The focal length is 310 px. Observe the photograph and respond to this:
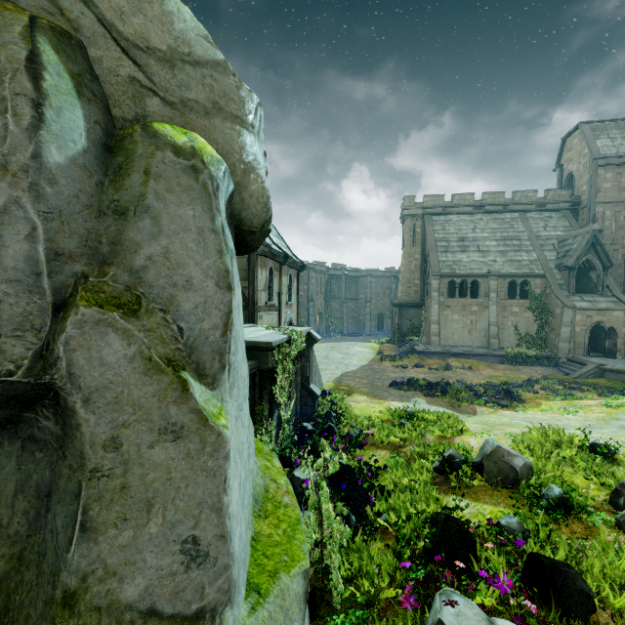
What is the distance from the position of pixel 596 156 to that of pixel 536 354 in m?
20.6

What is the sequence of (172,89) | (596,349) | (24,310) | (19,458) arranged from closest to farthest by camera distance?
(24,310) → (19,458) → (172,89) → (596,349)

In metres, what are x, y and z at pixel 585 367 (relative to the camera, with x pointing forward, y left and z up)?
(20.92, -18.27, -3.69)

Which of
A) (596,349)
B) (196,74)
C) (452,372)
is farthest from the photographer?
(596,349)

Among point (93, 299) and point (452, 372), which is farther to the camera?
point (452, 372)

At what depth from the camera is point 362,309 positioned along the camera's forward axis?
50.4 meters

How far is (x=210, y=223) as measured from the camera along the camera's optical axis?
3.12 m

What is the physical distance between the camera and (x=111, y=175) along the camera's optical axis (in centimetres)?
289

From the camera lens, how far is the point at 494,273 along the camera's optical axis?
1092 inches

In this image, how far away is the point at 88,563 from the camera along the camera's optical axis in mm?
2078

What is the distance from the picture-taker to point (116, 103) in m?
3.17

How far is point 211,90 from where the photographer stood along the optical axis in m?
4.02

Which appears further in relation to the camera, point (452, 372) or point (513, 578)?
point (452, 372)

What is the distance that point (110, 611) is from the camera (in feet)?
6.75

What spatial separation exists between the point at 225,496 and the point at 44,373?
65.1 inches

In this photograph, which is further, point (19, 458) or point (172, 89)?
point (172, 89)

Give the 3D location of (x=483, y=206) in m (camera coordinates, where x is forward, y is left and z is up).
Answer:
(33.34, -18.29, 11.31)

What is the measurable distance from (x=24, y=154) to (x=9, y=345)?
1.36 m

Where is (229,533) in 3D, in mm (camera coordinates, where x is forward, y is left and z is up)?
(2508, 670, -1775)

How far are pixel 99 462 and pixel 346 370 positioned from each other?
2110cm

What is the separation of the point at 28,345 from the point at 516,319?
32.6m

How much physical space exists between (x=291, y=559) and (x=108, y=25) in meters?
5.79

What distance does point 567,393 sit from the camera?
1788cm
